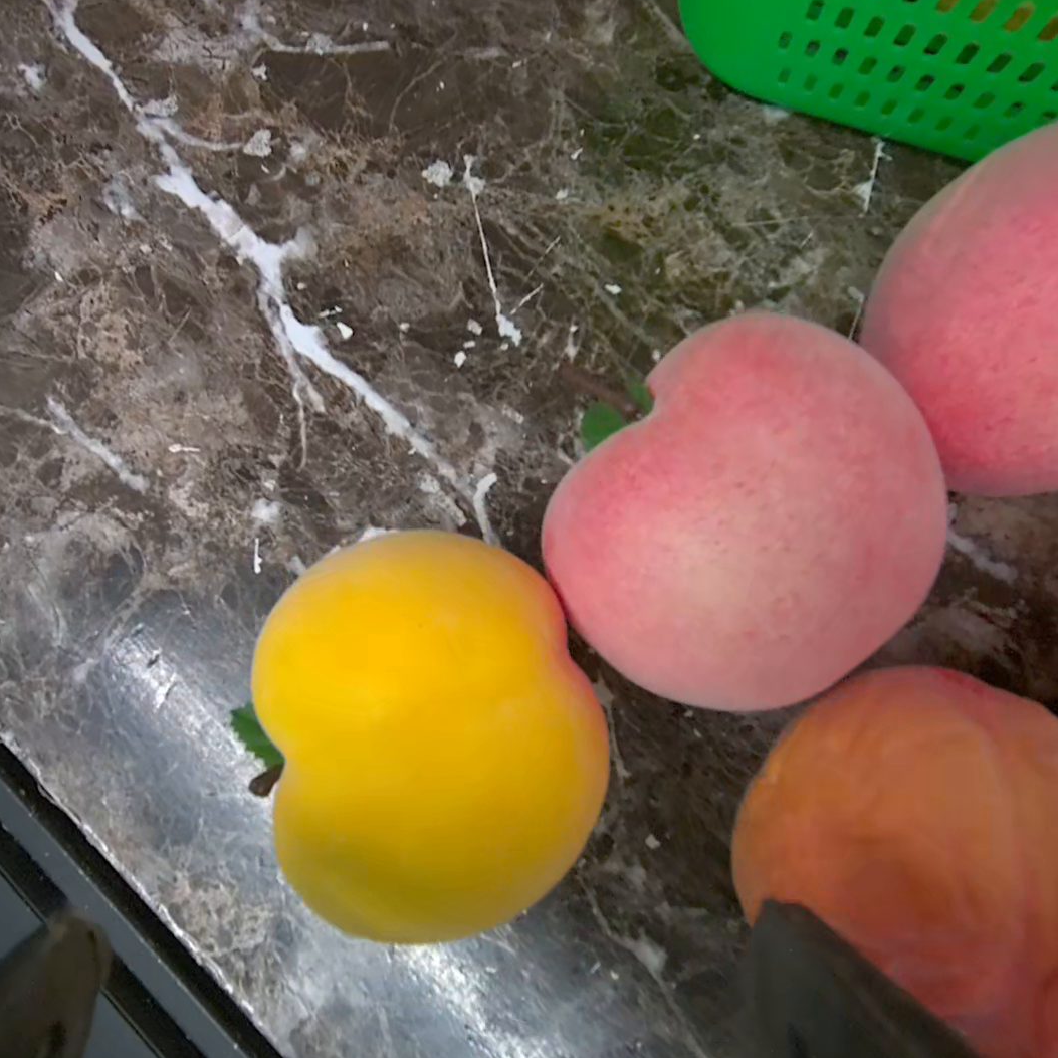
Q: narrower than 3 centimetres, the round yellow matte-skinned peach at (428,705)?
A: Nope
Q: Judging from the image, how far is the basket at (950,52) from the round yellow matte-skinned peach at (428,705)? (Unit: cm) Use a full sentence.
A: The distance separating the basket at (950,52) and the round yellow matte-skinned peach at (428,705) is roughly 19.0 centimetres.
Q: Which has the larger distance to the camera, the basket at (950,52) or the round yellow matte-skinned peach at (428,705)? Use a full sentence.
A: Comparing the round yellow matte-skinned peach at (428,705) and the basket at (950,52), the more distant object is the basket.
